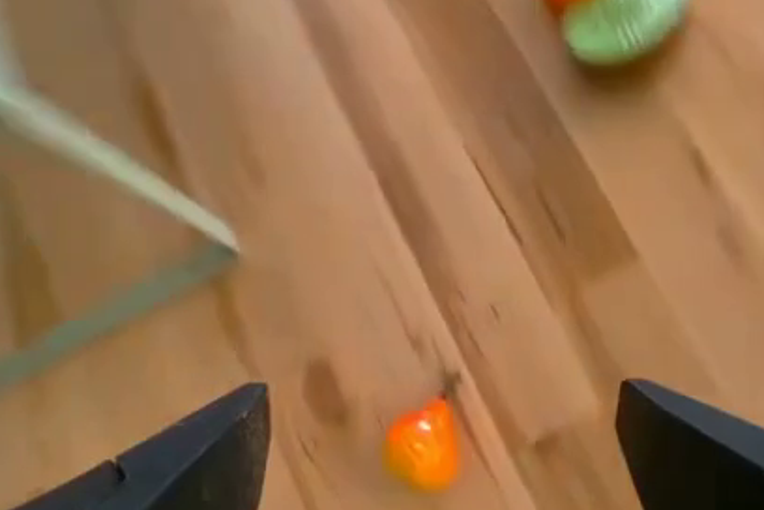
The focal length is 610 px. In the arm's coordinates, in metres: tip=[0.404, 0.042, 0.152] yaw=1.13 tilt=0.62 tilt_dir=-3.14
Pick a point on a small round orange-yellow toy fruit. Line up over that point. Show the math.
Small round orange-yellow toy fruit: at (420, 439)
Spot straight below the gripper: (532, 410)
Offset right in the picture ≈ -0.042 m
Offset up in the picture ≈ -0.011 m
Picture right, in the arm's axes = (cos(yaw), sin(yaw)) = (cos(1.13), sin(1.13)) = (0.427, 0.904)
Picture up, in the arm's axes = (-sin(yaw), cos(yaw)) = (-0.904, 0.427)
Move = offset right × picture right + offset up × picture up = -0.042 × (0.427, 0.904) + (-0.011) × (-0.904, 0.427) = (-0.008, -0.043) m
New position = tip + move = (0.404, 0.042) + (-0.008, -0.043) = (0.396, -0.001) m
Length of the move = √((-0.008)² + (-0.043)²) = 0.044 m
Lined up before the move (within 0.02 m)? 0.044 ≥ 0.02, so no
